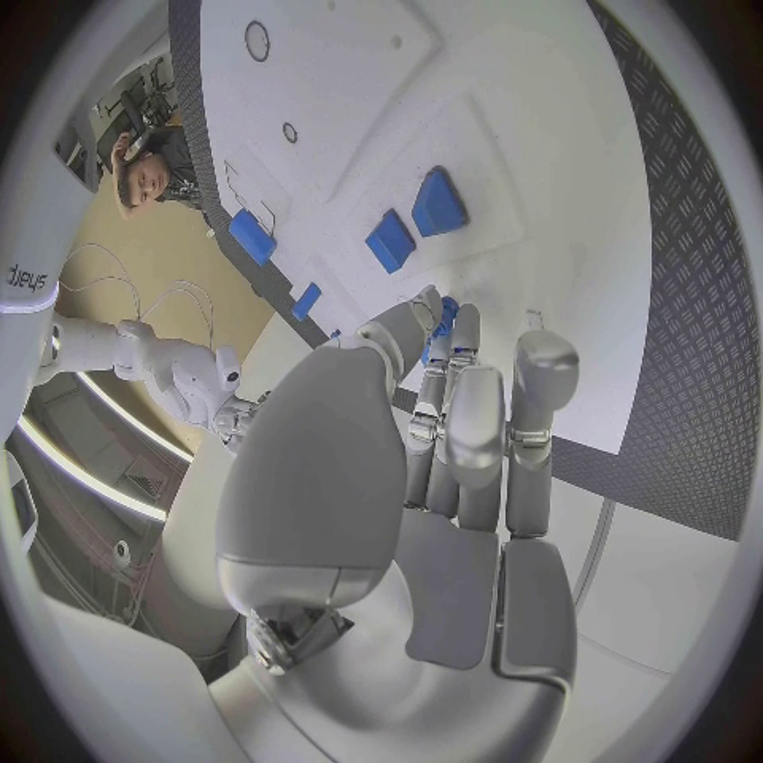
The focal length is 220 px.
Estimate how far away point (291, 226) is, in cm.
18.3
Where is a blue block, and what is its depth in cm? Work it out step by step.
Position in the image: (390, 239)
Opposite edges: (378, 224), (405, 262)
Size in the image = √((405 − 378)² + (262 − 224)²) = 47 px
Actual size ≈ 2.1 cm
Depth = focal length × actual size ÷ size in the image = 220 × 2.1 ÷ 47 = 9.8 cm
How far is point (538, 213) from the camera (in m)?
0.07
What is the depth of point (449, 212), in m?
0.08
